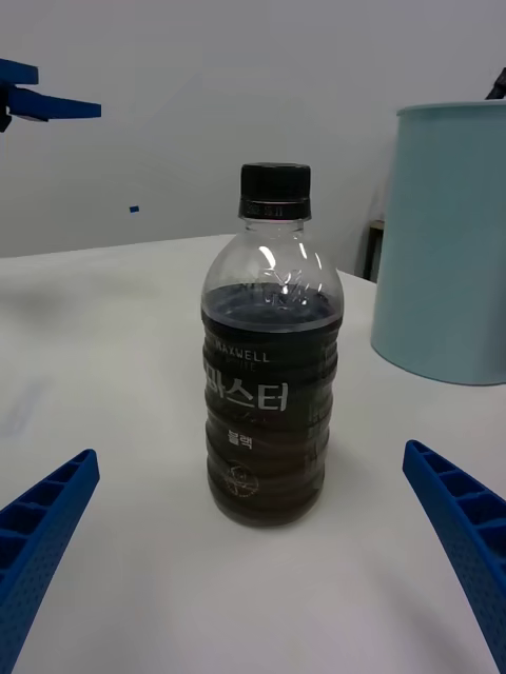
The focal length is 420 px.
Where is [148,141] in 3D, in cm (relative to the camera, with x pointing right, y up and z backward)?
(-31.3, 61.9, -128.1)

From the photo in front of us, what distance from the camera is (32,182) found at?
1.17 m

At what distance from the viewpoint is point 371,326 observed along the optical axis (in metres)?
0.48

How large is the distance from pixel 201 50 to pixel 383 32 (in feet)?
2.55

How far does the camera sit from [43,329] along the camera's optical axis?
460 millimetres

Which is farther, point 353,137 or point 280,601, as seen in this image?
point 353,137

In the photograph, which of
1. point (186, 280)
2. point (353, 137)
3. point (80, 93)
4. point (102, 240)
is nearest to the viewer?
point (186, 280)

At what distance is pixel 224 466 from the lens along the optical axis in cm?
21.5

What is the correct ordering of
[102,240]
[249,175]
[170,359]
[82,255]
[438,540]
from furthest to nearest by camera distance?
[102,240]
[82,255]
[170,359]
[438,540]
[249,175]

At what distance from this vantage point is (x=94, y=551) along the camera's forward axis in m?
0.21

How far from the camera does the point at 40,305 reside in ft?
1.72

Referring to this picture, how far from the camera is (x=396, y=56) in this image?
1633 millimetres

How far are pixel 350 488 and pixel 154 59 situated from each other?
4.473ft

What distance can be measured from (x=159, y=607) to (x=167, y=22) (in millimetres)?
1456

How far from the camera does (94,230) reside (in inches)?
51.40

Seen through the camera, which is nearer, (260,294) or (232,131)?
(260,294)

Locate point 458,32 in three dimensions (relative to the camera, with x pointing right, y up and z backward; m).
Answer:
(0.897, 1.322, -1.755)

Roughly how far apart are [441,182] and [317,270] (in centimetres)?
20.0

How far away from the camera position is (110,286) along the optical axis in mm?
594

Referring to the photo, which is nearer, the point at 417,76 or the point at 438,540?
the point at 438,540

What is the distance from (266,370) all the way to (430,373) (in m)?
0.25

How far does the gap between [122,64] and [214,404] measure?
4.302 feet

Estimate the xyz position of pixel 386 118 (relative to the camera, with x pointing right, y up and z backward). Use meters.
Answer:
(0.575, 0.928, -1.714)
